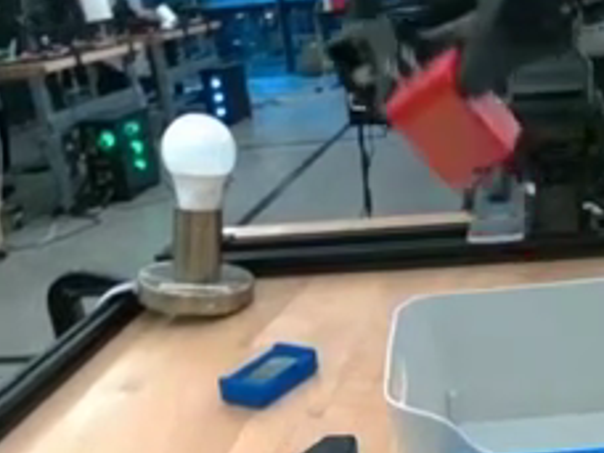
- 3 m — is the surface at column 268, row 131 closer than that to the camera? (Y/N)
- N
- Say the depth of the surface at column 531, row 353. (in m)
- 0.46 m
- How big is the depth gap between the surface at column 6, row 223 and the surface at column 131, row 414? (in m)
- 4.27 m
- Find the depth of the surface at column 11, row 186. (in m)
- 4.94 m
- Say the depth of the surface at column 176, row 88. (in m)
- 5.64 m
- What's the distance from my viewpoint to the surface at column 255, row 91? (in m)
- 5.60 m
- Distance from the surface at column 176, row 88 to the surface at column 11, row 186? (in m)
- 1.23 m
